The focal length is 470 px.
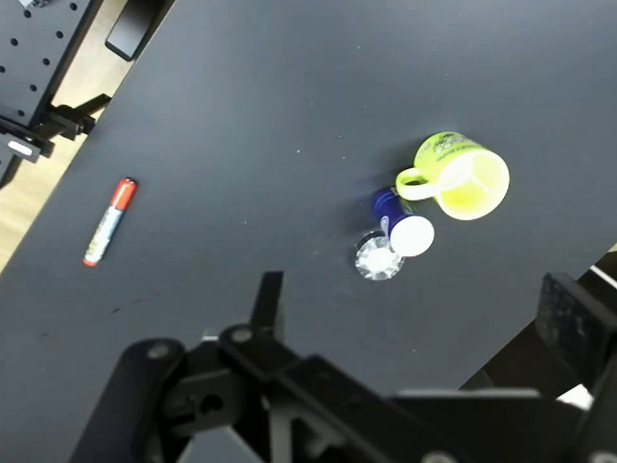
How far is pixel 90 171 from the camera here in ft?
1.94

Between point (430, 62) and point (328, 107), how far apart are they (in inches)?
5.40

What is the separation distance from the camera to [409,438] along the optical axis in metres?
0.07

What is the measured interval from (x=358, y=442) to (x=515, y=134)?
0.64 meters

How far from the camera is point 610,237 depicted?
716 mm

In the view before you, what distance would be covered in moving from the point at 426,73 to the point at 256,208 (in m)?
0.28

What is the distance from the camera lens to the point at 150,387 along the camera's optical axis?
0.313 feet

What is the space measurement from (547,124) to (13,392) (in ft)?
2.82

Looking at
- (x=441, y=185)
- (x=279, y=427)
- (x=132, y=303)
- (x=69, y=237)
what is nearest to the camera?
(x=279, y=427)

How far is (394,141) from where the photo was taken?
615mm

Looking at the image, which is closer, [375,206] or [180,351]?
[180,351]

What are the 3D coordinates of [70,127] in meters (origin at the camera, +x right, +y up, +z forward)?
(-0.274, 0.120, 0.555)

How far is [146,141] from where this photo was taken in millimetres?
583

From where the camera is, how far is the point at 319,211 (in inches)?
25.53

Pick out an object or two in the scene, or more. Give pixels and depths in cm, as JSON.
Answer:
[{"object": "cylindrical yellow-green ceramic-looking mug", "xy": [459, 172], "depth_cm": 57.3}]

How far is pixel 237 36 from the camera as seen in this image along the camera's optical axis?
0.54 metres

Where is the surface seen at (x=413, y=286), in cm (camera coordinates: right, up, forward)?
(16.2, -8.5, 71.8)

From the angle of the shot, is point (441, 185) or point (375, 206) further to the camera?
point (375, 206)
